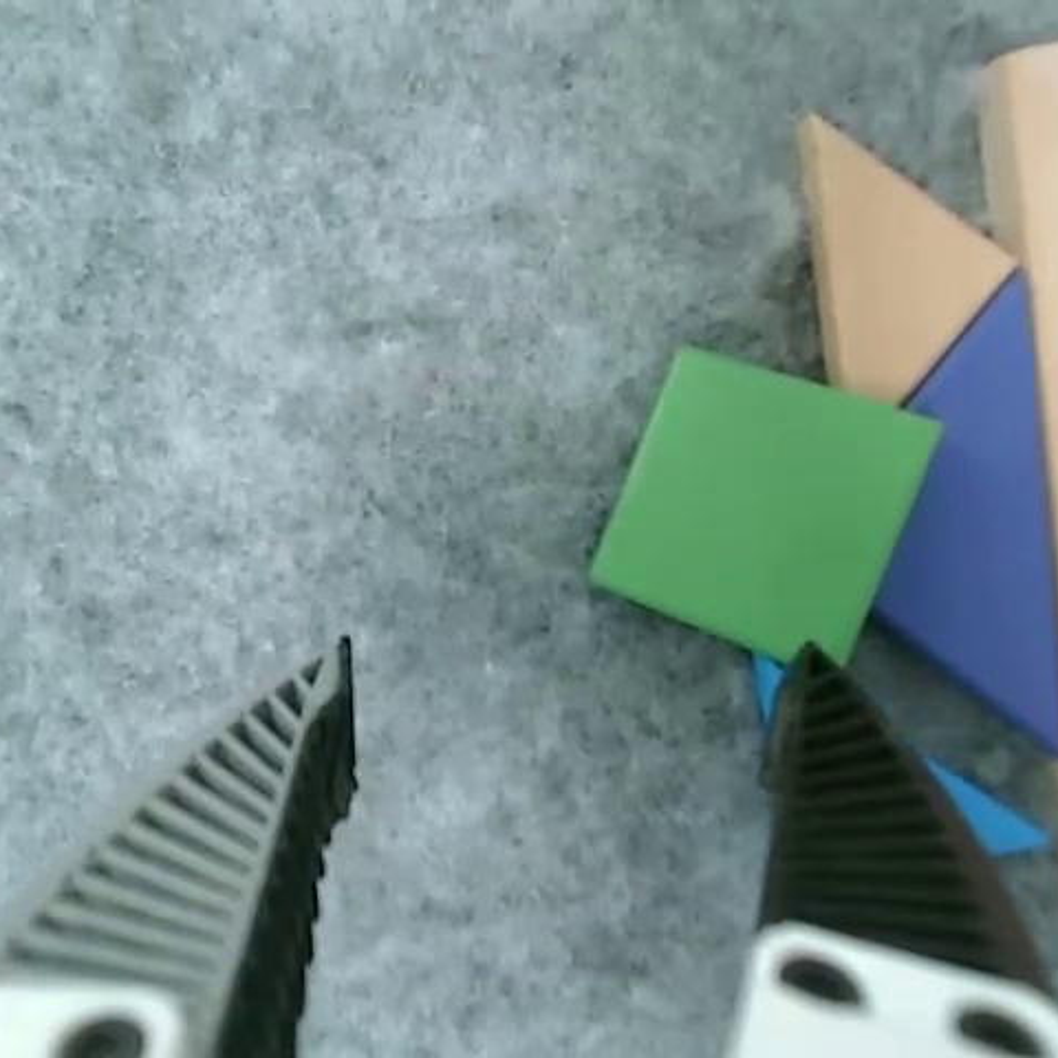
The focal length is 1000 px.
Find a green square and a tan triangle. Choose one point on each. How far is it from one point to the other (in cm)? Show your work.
Green square: pixel (770, 490), depth: about 13.1 cm
Tan triangle: pixel (907, 274), depth: about 13.5 cm
Gap in the image plane: about 3.5 cm
Depth gap = 13.5 - 13.1 = 0.4 cm
Total distance = sqrt(gap in the image plane^2 + depth gap^2) = sqrt(3.5^2 + 0.4^2) = 3.5 cm
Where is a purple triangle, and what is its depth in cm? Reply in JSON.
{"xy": [970, 578], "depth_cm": 13.4}
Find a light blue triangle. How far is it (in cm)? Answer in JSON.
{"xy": [1006, 832], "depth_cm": 13.5}
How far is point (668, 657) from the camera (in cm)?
14.4
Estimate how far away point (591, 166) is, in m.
0.141
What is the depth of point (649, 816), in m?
0.146
